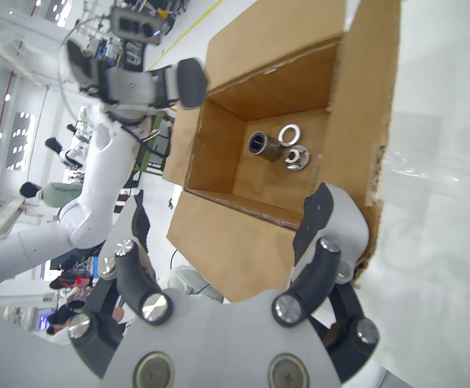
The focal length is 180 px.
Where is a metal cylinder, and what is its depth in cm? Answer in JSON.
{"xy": [263, 146], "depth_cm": 36.7}
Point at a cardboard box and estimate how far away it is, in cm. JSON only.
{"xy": [283, 64], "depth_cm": 26.5}
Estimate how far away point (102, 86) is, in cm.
18.8
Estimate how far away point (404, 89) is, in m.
0.25
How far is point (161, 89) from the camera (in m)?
0.22
